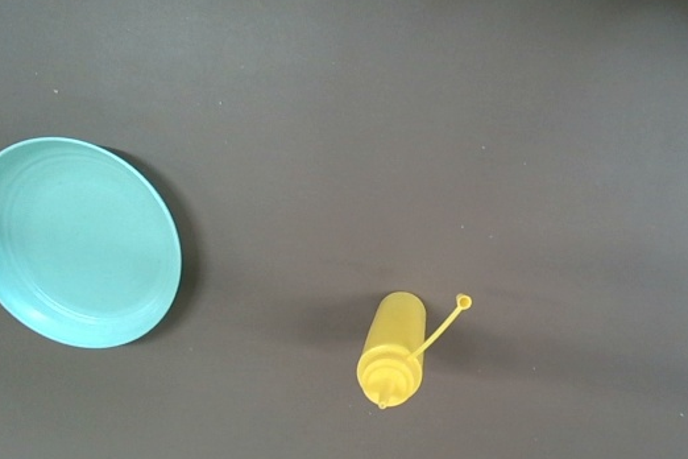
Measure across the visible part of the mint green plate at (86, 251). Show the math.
Actual span ≈ 19.7 cm
Opposite edges: (85, 143), (85, 346)
Span in the image = 346 - 143 = 203 px
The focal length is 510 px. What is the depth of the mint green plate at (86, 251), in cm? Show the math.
Distance = focal length × actual span / span in the image = 510 × 19.7 / 203 = 49.5 cm
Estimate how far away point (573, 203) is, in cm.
46.6
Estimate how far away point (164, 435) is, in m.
0.555
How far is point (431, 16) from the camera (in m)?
0.426
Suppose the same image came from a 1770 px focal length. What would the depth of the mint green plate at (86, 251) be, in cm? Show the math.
Distance = focal length × actual span / span in the image = 1770 × 19.7 / 203 = 171.8 cm
